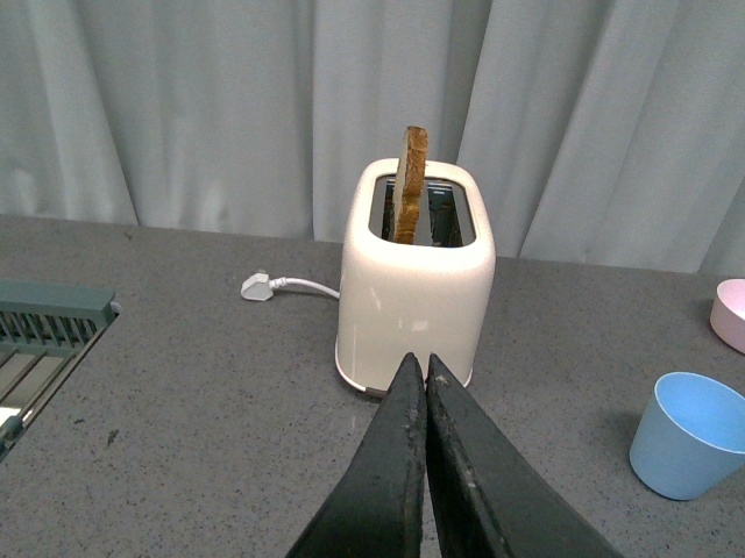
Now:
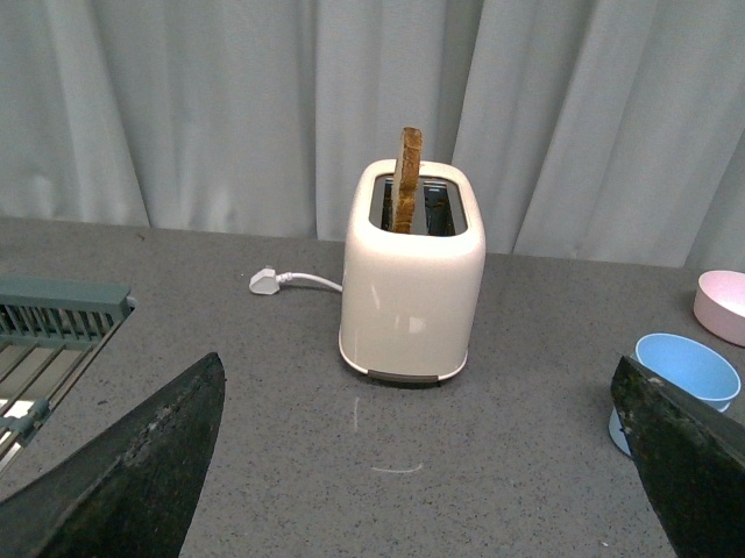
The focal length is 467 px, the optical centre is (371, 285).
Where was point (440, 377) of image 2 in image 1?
hidden
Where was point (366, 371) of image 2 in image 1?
[363, 388]
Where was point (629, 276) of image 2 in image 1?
[641, 282]
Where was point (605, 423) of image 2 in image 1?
[623, 448]
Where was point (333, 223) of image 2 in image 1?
[331, 223]
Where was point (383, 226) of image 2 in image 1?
[384, 232]
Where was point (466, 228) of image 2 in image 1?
[474, 237]
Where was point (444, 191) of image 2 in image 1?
[449, 194]
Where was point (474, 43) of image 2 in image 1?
[483, 34]
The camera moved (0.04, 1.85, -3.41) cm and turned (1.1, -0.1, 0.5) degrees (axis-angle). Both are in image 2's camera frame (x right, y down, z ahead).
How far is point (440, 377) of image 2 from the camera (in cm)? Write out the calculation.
In image 1: hidden, so can't triangulate
Depth ≈ 47.1 cm
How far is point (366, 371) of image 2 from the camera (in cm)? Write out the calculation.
In image 1: (363, 388)
Lens distortion: small
Corrected for the turn = (363, 388) rotated by (-1.1, 0.1, -0.5) degrees = (365, 398)
Shift in y = 398 - 371 = 27 px
Pixels from centre = 398 - 285 = 113 px
Depth = (focal length * move down - pixels from centre * move ahead) / shift = (467 * 1.85 - 113 * (-3.41)) / 27 = (863.95 - (-385.33)) / 27 = 1249.28 / 27 = 46.3 cm
